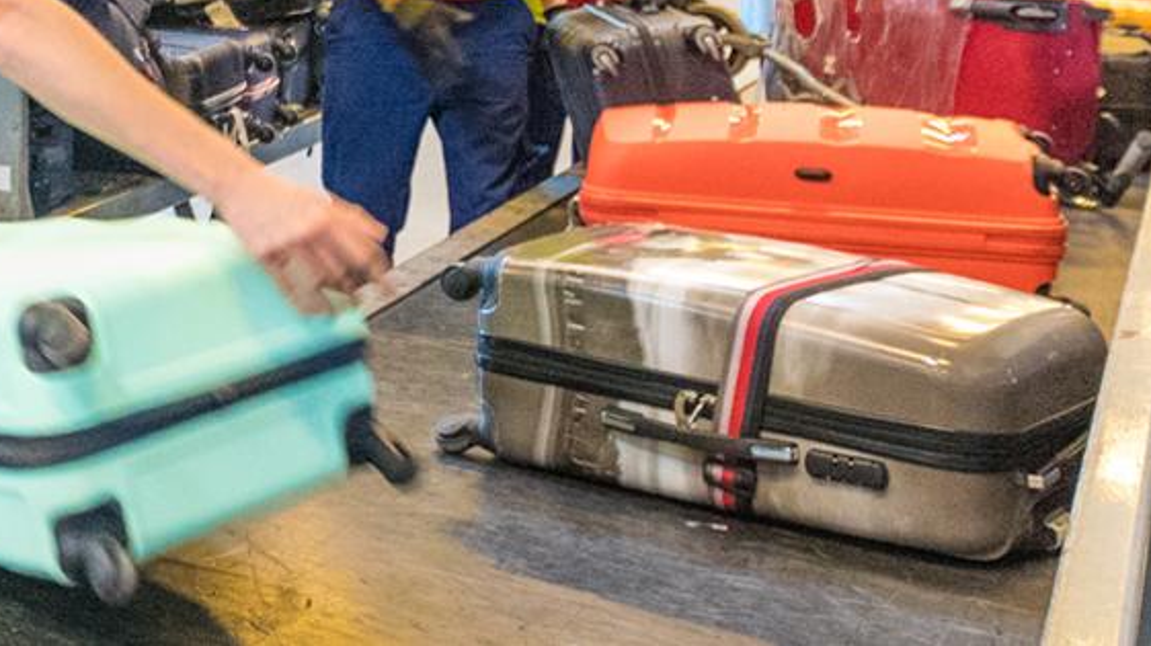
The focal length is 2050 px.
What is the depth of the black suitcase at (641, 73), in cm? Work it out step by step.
Edges: (558, 96), (731, 45)
Actual size ≈ 32.4 cm
Size in pixels = √((731 - 558)² + (96 - 45)²) = 180 px
Depth = focal length · actual size / size in pixels = 2050 · 32.4 / 180 = 369.0 cm
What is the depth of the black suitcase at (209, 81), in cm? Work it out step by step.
Edges: (162, 79), (280, 79)
Actual size ≈ 29.8 cm
Size in pixels = 280 - 162 = 118 px
Depth = focal length · actual size / size in pixels = 2050 · 29.8 / 118 = 517.7 cm
